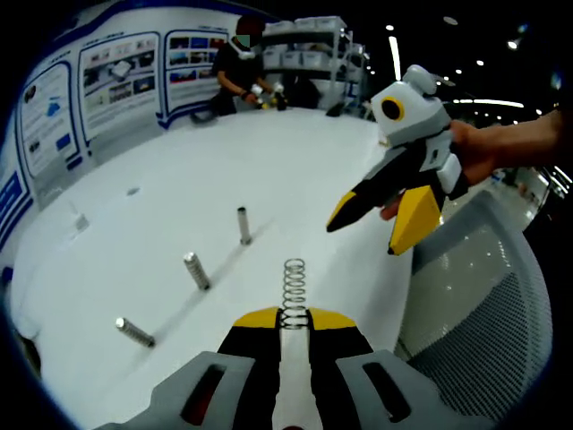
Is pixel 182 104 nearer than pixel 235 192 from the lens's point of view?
No

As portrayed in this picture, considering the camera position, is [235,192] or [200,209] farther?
[235,192]

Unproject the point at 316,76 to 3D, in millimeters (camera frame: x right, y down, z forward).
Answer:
(362, -1912, 2010)

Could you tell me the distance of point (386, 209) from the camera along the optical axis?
0.20 metres

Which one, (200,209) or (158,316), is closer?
(158,316)

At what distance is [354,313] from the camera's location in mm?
189

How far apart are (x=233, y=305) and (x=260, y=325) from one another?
12.7 centimetres

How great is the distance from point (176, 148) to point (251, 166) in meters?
0.39

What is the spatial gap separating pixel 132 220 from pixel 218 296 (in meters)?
0.26

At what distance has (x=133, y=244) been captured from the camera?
239mm

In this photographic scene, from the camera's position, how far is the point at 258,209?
0.33 metres

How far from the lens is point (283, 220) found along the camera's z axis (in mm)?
307

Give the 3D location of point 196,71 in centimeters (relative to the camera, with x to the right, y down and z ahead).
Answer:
(-112.7, -179.5, 157.4)

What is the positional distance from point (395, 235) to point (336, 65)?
2.28m

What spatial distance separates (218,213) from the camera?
31.2cm

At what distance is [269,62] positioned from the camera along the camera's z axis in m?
1.98

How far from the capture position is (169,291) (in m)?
0.19
